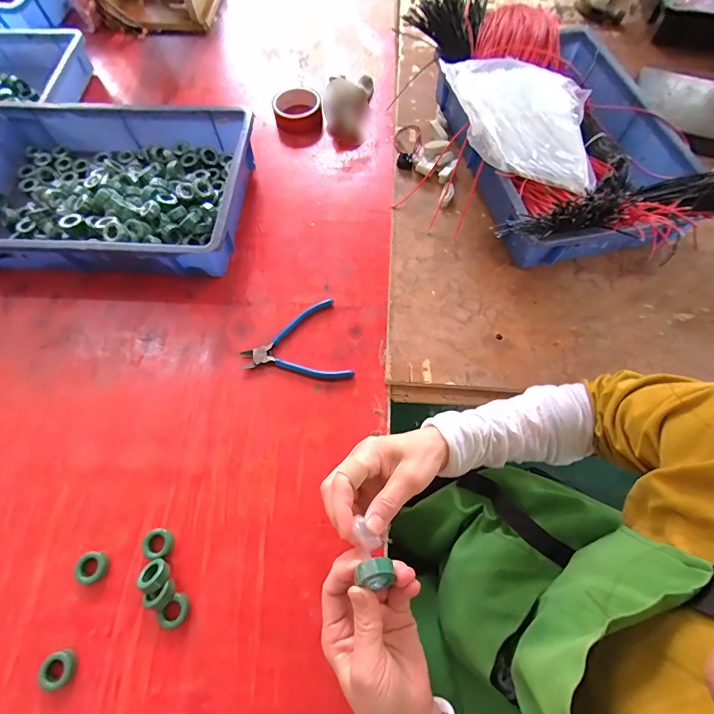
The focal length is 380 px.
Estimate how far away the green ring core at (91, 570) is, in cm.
41.6
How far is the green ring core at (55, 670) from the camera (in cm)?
38.1
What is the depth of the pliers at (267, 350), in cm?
52.3
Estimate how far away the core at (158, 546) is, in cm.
42.4
